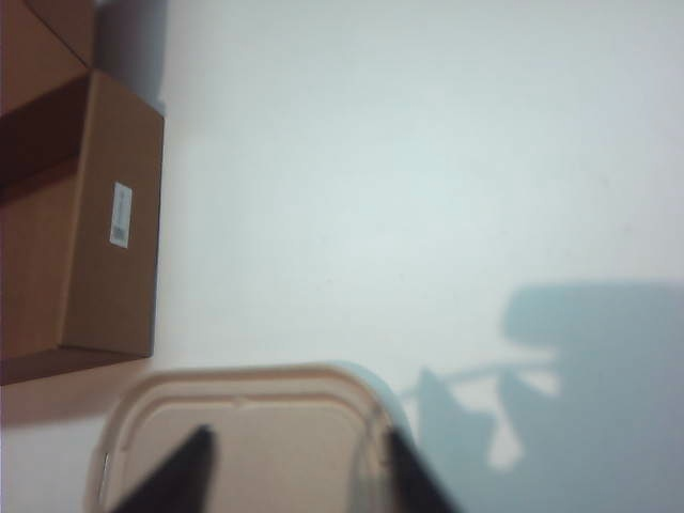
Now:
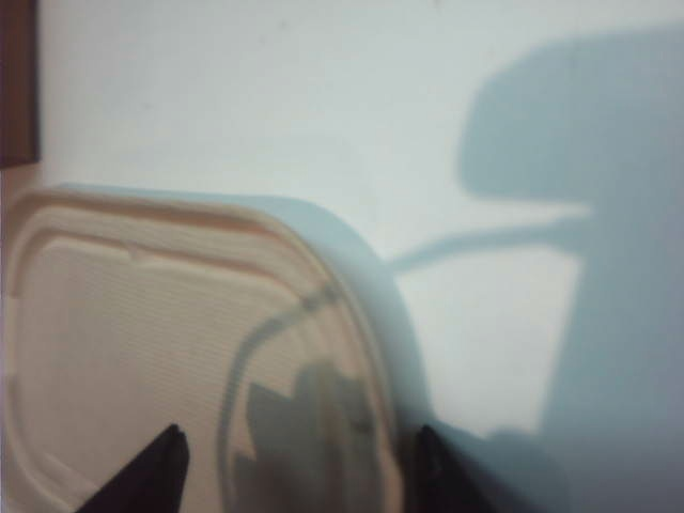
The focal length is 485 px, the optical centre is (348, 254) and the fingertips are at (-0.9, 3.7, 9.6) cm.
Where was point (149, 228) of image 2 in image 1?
[253, 385]
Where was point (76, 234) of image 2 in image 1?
[189, 397]
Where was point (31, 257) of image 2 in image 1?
[143, 420]
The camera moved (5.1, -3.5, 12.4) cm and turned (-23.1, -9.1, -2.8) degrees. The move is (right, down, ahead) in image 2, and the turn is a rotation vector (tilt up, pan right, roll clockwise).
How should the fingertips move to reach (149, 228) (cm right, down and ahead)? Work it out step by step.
Same point in image 1: (253, 385)
Lens distortion: small
Corrected for the turn = (253, 385) rotated by (23.1, 9.1, 2.8) degrees = (332, 182)
Disparity in x = 332 − 149 = 183 px
Pixels from centre = 332 − 348 = -16 px
Depth = (focal length × move right − pixels from centre × move ahead) ÷ disparity = (485 × 5.1 − (-16) × 12.4) ÷ 183 = (2473.5 − (-198.4)) ÷ 183 = 2671.9 ÷ 183 = 14.6 cm
Right of the camera = (x − centre x) × depth ÷ focal length = (149 − 348) × 14.6 ÷ 485 = -6.0 cm
Down from the camera = (y − centre y) × depth ÷ focal length = (228 − 254) × 14.6 ÷ 485 = -0.8 cm
Offset = (right, down, depth) − fingertips = (-6.0, -0.8, 14.6) − (-0.9, 3.7, 9.6) = (-5.1, -4.5, 5.0) cm
Is that point where the fingertips would close? no
